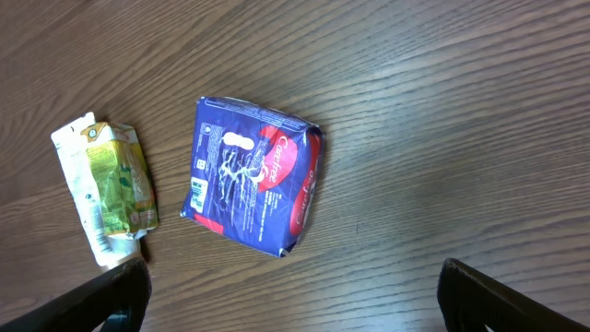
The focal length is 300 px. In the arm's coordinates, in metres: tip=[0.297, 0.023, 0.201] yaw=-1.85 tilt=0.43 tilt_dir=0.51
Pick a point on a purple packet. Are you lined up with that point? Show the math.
Purple packet: at (256, 144)
Where the gripper would land: (361, 174)
Offset right in the picture: about -0.084 m
Offset up in the picture: about 0.031 m
Picture right, in the arm's axes = (cos(yaw), sin(yaw)) = (cos(-1.85), sin(-1.85)) = (-0.276, -0.961)
Picture up, in the arm's axes = (-sin(yaw), cos(yaw)) = (0.961, -0.276)
Move = offset right * picture right + offset up * picture up = -0.084 * (-0.276, -0.961) + 0.031 * (0.961, -0.276) = (0.053, 0.072) m
New position = tip + move = (0.297, 0.023) + (0.053, 0.072) = (0.350, 0.095) m
Distance to move = sqrt(0.053^2 + 0.072^2) = 0.089 m
Lined up (within 0.02 m)? 0.089 >= 0.02, so no
